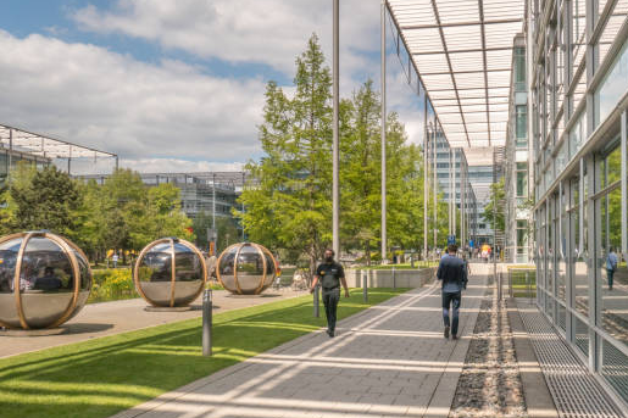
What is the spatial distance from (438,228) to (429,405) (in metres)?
53.1

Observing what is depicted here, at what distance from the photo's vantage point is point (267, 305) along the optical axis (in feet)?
63.1

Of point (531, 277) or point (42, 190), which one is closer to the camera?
point (531, 277)

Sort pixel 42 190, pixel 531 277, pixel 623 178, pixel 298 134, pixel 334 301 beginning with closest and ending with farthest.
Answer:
pixel 623 178
pixel 334 301
pixel 531 277
pixel 298 134
pixel 42 190

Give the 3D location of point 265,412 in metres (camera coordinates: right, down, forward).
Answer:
(-0.50, 2.10, 6.28)

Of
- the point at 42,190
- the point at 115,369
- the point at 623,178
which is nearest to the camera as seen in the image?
the point at 623,178

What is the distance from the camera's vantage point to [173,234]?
189 ft

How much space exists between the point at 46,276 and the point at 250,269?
1141cm

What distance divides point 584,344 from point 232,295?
16204 millimetres

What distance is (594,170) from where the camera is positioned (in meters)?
8.07

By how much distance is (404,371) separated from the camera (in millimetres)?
8558

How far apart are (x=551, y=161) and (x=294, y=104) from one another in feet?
53.9

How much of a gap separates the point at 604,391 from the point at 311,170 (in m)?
22.1

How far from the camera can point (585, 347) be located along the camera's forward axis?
9.19m

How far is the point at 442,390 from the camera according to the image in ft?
23.9

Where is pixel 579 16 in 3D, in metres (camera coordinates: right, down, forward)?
(4.05, -2.94, 9.33)

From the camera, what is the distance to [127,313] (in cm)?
1666

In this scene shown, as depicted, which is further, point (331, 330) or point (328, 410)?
point (331, 330)

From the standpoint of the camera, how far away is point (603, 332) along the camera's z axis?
749cm

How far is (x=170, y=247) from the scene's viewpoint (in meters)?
17.6

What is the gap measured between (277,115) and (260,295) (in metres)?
9.26

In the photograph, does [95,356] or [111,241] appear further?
[111,241]

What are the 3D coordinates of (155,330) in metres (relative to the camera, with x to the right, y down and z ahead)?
(-3.31, 2.55, 12.76)
